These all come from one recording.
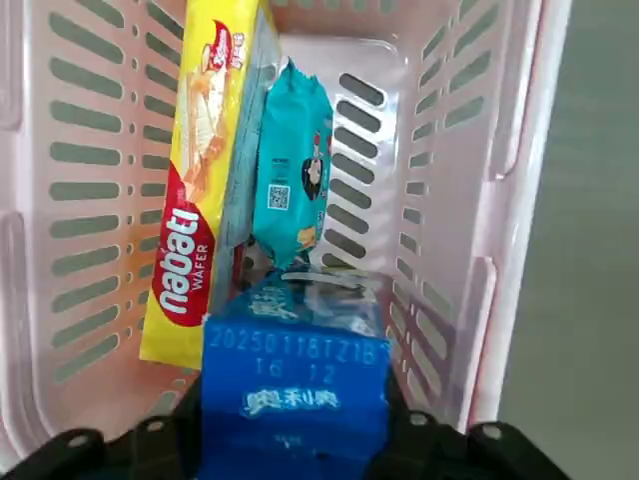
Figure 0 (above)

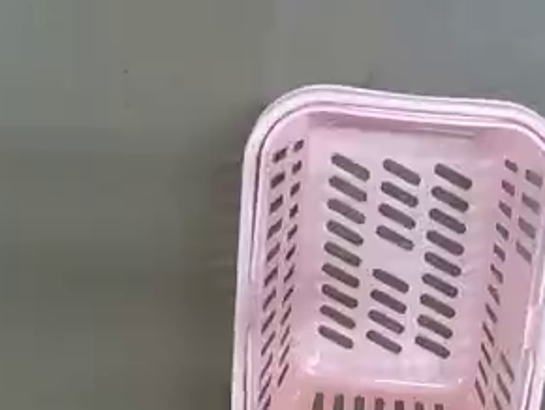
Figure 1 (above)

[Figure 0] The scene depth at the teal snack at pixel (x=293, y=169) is 23.0cm.
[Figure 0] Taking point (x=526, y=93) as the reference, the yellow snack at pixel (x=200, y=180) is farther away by 6.4cm.
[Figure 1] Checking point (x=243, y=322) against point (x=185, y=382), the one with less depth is point (x=243, y=322).
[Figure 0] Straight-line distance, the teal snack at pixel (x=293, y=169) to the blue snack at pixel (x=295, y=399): 14.6cm.
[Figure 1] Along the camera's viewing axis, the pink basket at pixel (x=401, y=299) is 59.6cm out.
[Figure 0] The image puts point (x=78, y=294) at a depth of 18.3cm.
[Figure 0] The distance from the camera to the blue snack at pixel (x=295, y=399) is 11.5cm.
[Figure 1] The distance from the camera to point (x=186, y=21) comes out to 58.5cm.
